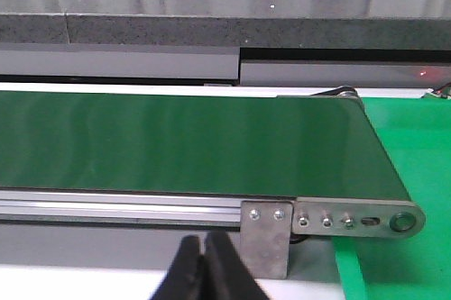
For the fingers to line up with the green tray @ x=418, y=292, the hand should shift 14.4 centimeters right.
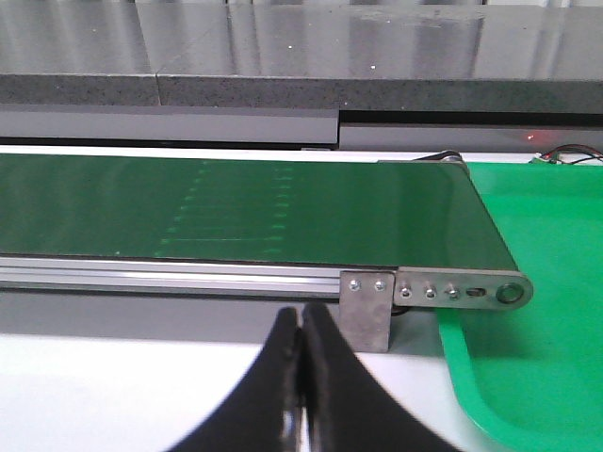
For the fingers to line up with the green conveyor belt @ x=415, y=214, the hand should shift 8.1 centimeters right.
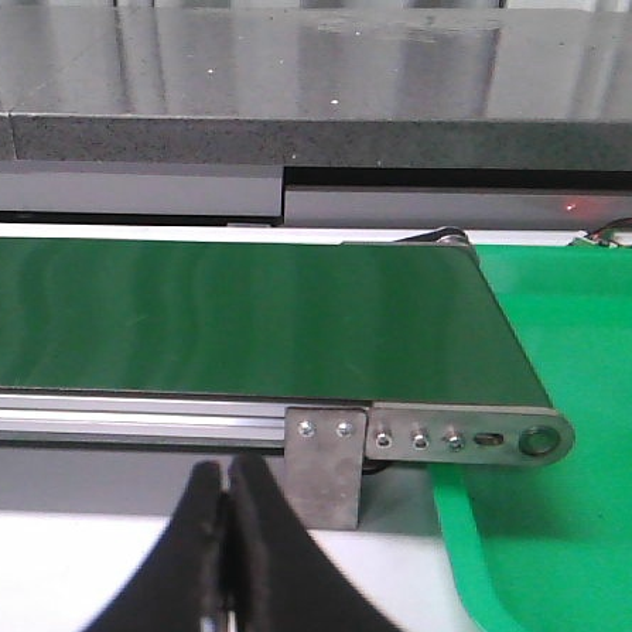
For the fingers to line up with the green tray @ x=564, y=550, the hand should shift 14.4 centimeters right.
